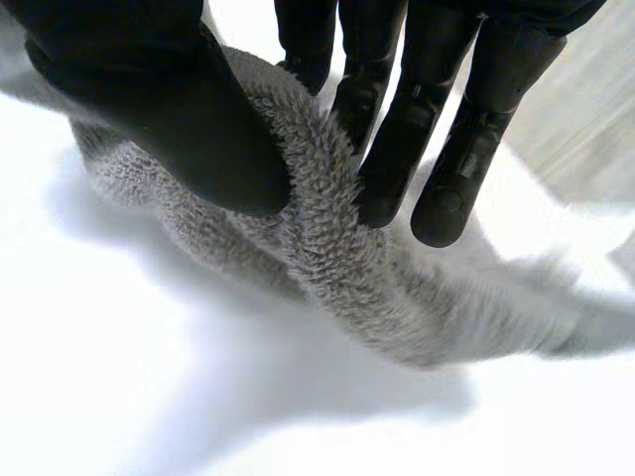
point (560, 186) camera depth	62.2 centimeters
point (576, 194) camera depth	60.5 centimeters
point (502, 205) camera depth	54.5 centimeters
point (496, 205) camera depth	53.5 centimeters
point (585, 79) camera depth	58.0 centimeters
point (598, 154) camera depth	57.8 centimeters
